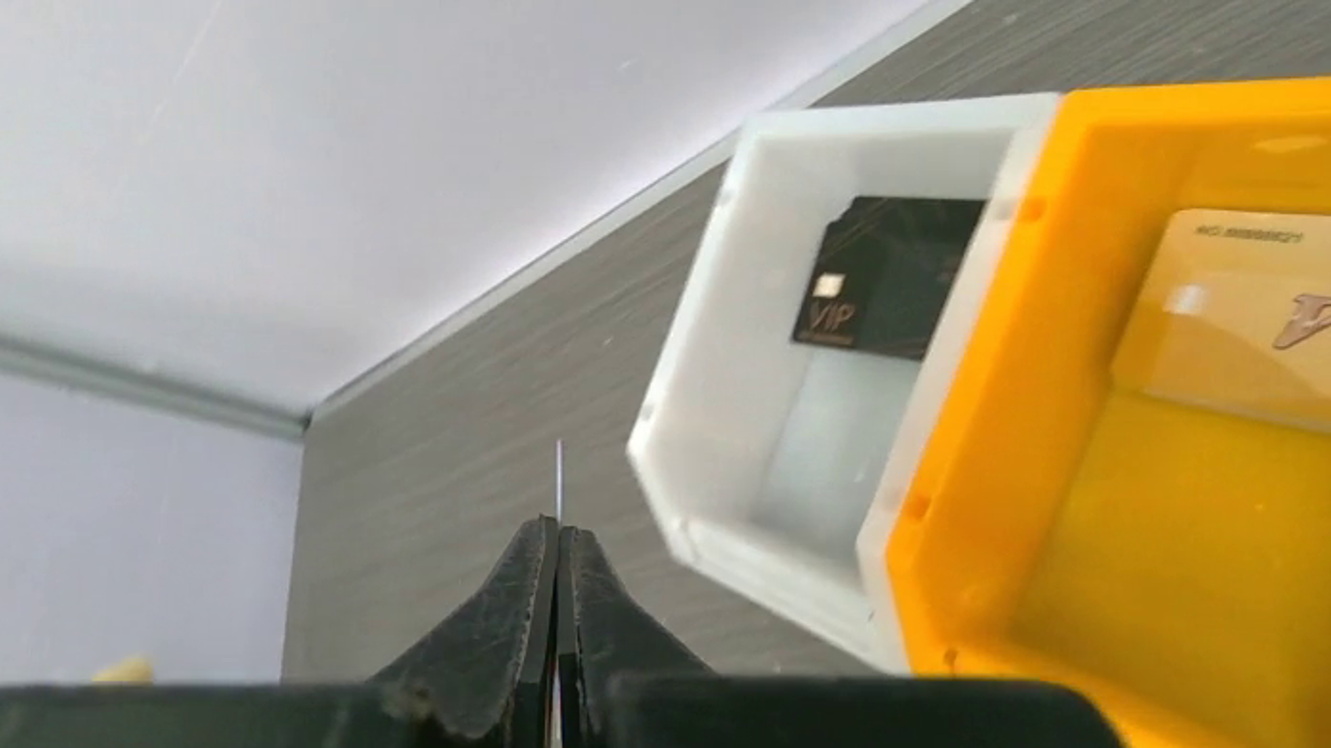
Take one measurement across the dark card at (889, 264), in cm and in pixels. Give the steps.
Actual span: about 5.9 cm
Edge pixels: (861, 348), (911, 199)
Span in the image = sqrt((911 - 861)^2 + (348 - 199)^2) = 157 px
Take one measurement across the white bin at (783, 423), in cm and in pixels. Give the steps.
Actual span: about 18.3 cm
Edge pixels: (755, 600), (889, 105)
Span in the image = sqrt((889 - 755)^2 + (600 - 105)^2) = 513 px
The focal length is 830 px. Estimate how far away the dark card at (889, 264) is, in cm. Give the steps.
Distance = focal length * actual span / span in the image = 830 * 5.9 / 157 = 31.2 cm
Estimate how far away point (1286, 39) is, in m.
0.259
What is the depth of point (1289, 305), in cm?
22.4
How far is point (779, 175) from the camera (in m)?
0.319
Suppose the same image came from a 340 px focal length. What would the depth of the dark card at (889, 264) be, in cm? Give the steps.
Distance = focal length * actual span / span in the image = 340 * 5.9 / 157 = 12.8 cm
